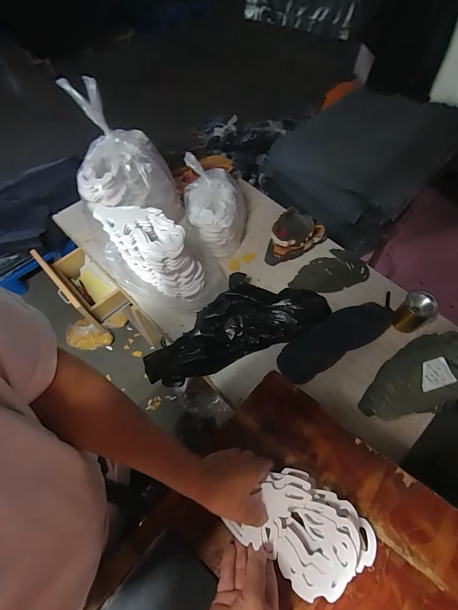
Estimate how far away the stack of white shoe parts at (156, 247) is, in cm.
74.6
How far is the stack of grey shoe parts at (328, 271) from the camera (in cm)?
86.1
